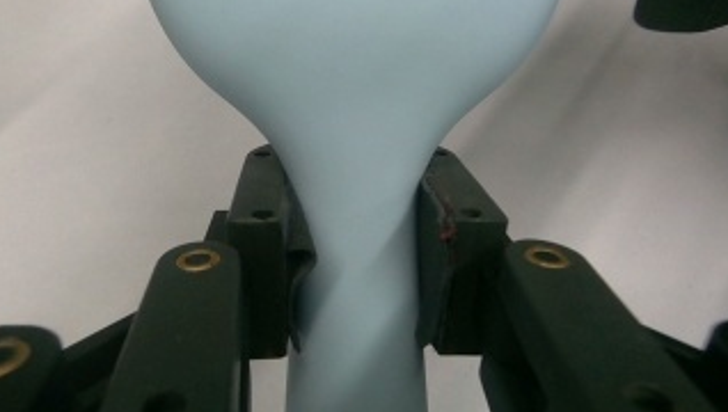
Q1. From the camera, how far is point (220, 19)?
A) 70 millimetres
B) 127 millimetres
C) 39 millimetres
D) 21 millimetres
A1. A

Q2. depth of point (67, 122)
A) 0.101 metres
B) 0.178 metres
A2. B

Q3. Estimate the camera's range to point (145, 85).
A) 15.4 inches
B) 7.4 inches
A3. B

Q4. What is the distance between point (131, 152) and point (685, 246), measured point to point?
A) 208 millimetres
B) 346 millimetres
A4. A

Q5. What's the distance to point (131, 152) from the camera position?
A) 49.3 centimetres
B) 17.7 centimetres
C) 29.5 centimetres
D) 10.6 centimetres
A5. B

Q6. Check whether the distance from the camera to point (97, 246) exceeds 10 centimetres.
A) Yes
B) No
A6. A

